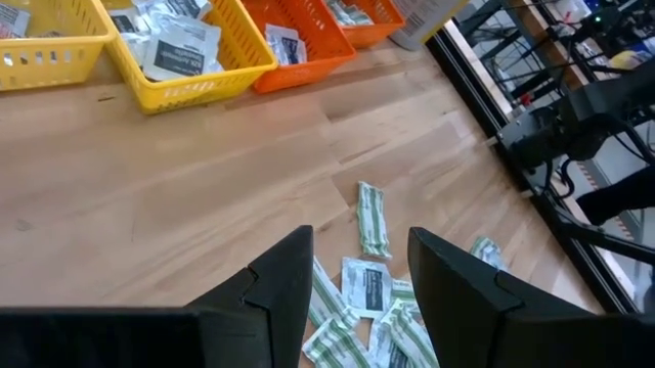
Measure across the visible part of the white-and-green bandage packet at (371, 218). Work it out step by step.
Actual size ≈ 8.1 cm
Opposite edges: (367, 183), (377, 256)
Size in the image = √((377 - 367)² + (256 - 183)²) = 74 px
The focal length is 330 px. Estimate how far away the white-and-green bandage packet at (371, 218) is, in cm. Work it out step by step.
Depth = focal length × actual size / size in the image = 330 × 8.1 / 74 = 36.1 cm
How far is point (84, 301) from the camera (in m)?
0.194
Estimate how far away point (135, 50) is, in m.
0.246
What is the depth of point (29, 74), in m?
0.207
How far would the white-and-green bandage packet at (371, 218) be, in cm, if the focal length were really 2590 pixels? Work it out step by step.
Depth = focal length × actual size / size in the image = 2590 × 8.1 / 74 = 283.5 cm
